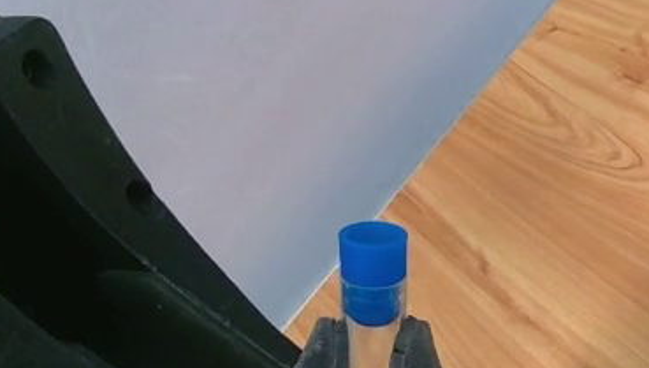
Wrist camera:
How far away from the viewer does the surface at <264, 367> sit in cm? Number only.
16.0

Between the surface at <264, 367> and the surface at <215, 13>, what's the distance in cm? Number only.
40.1

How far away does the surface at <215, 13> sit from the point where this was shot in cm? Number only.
52.7

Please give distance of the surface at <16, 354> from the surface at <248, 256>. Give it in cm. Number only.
49.8

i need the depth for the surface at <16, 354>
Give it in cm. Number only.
13.1

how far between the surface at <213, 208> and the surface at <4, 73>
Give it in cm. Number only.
44.9

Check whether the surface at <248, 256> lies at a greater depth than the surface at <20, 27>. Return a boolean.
True

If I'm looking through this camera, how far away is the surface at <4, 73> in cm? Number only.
14.6

